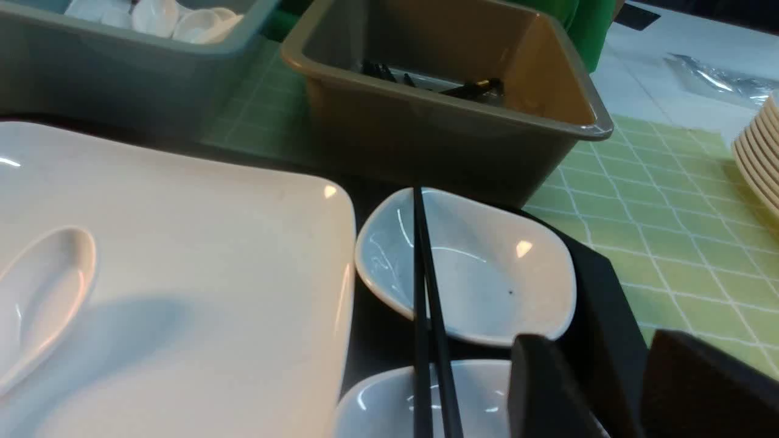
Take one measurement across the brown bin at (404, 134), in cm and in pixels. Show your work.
True size ≈ 22.2 cm
Edge pixels: (284, 59), (612, 125)
Apparent size = sqrt((612 - 284)^2 + (125 - 59)^2) = 335 px
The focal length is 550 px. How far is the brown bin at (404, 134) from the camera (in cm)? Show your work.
Depth = focal length * true size / apparent size = 550 * 22.2 / 335 = 36.4 cm
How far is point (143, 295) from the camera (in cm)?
29.1
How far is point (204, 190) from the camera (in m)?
0.369
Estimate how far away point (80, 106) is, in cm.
38.4
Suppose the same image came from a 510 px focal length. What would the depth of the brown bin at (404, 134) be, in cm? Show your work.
Depth = focal length * true size / apparent size = 510 * 22.2 / 335 = 33.8 cm
